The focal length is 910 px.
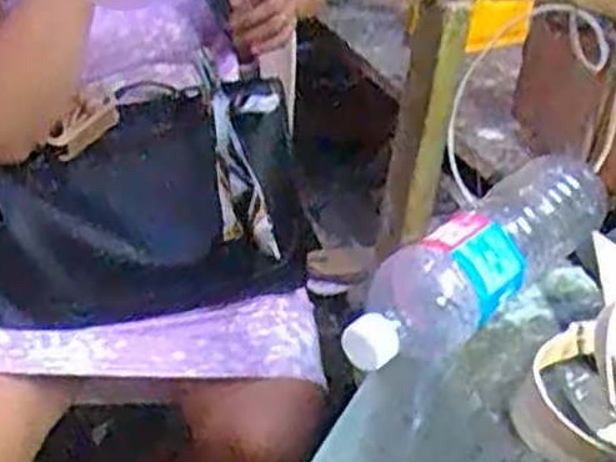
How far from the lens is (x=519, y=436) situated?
0.556 meters

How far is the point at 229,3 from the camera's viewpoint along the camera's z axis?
0.934 meters

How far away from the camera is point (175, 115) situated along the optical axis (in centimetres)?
104.3

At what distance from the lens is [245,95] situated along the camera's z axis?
995mm

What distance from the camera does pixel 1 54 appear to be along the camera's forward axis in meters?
0.864

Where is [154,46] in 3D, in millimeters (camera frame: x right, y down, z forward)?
(-162, -194, 951)

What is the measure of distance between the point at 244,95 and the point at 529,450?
1.854ft

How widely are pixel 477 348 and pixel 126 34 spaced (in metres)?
0.502

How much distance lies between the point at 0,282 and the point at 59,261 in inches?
2.76

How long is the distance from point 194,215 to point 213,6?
0.310 m

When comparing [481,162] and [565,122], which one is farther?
[481,162]

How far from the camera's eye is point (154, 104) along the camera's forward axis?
3.309 feet

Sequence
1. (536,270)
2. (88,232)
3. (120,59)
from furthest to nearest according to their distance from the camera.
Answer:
(88,232) → (120,59) → (536,270)

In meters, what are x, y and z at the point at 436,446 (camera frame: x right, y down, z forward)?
(0.091, 0.153, 0.642)

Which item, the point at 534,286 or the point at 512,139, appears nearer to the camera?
the point at 534,286

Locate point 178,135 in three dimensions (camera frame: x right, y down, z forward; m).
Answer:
(-0.153, -0.112, 1.065)

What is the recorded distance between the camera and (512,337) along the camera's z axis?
650 millimetres

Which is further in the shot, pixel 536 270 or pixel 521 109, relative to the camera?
pixel 521 109

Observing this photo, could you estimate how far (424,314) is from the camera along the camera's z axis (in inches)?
24.84

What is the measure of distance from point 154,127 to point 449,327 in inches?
21.07

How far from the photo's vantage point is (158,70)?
976 mm

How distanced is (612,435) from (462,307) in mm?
144

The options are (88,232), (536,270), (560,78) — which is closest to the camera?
(536,270)
